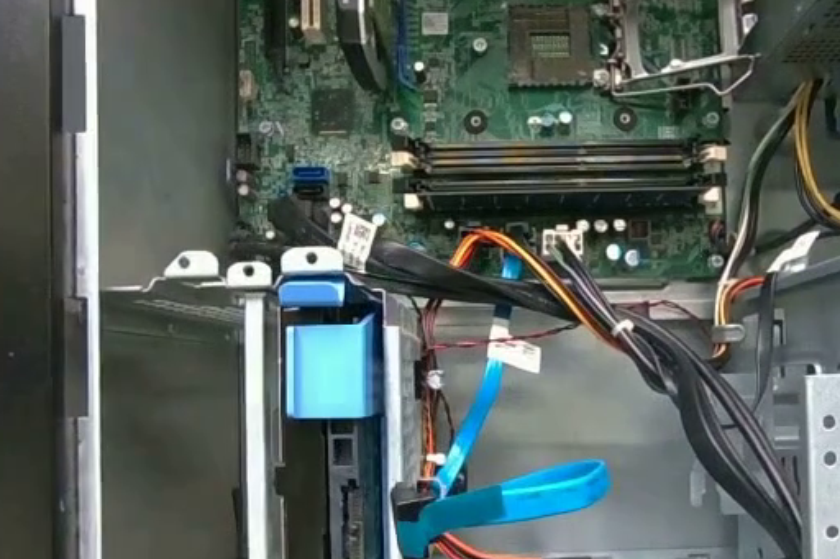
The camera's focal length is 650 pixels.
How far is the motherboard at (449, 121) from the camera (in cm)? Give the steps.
True size ≈ 24.4 cm
Edges: (238, 121), (725, 121)
Size in the image = 725 - 238 = 487 px
Distance = focal length * true size / size in the image = 650 * 24.4 / 487 = 32.6 cm
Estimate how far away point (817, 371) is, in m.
0.236
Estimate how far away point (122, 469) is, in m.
0.220
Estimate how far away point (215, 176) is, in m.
0.295
